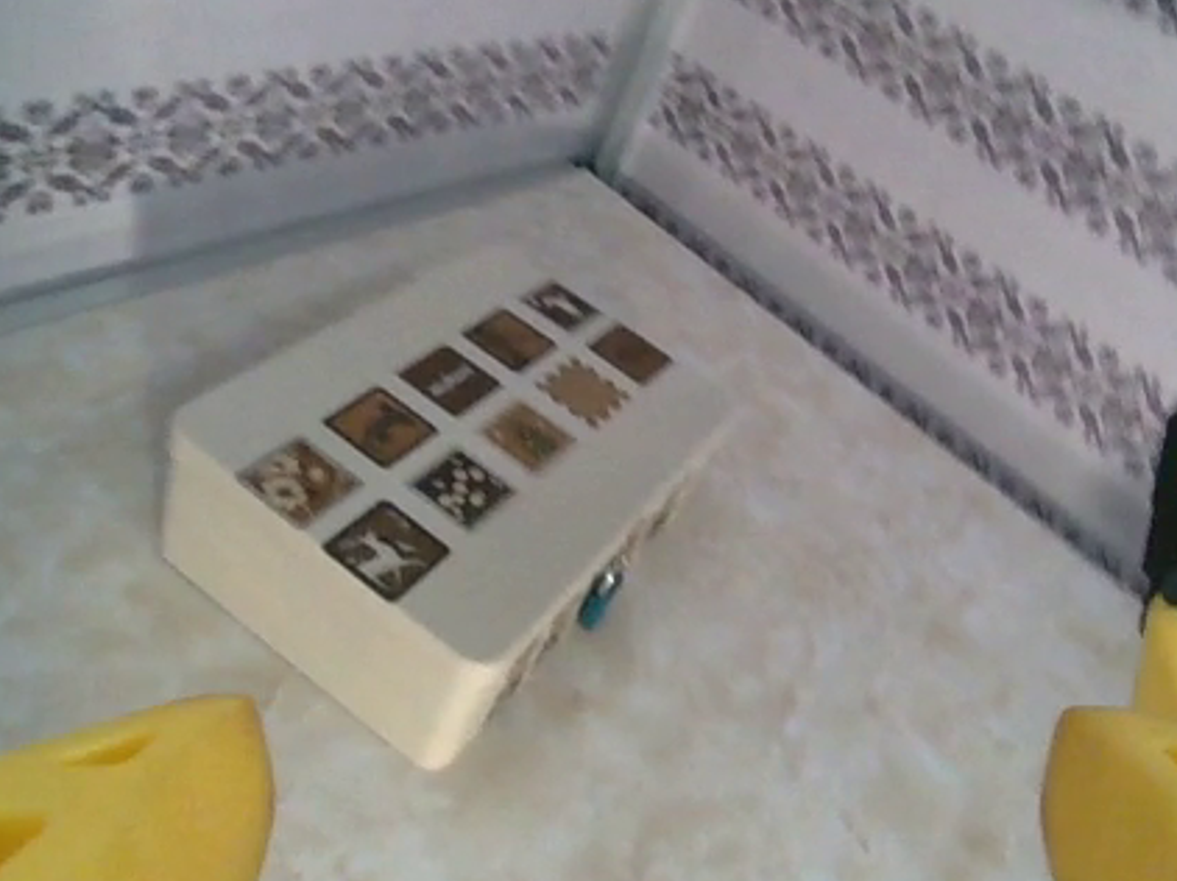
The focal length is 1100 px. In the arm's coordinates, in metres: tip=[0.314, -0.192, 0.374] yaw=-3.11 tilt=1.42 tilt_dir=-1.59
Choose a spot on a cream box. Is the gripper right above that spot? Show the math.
Cream box: pixel (422, 519)
Where the gripper would land: below the image
Gap right in the image: about -0.010 m
Gap up in the image: about 0.285 m
Image right, in the arm's axes = (cos(yaw), sin(yaw)) = (cos(-3.11), sin(-3.11)) = (-1.000, -0.032)
Image up, in the arm's axes = (-sin(yaw), cos(yaw)) = (0.032, -1.000)
Move = gap right * image right + gap up * image up = -0.010 * (-1.000, -0.032) + 0.285 * (0.032, -1.000) = (0.019, -0.285) m
Target = tip + move = (0.314, -0.192) + (0.019, -0.285) = (0.333, -0.477) m
Distance to move = sqrt(0.019^2 + (-0.285)^2) = 0.286 m
Lined up (within 0.02 m)? 0.286 >= 0.02, so no
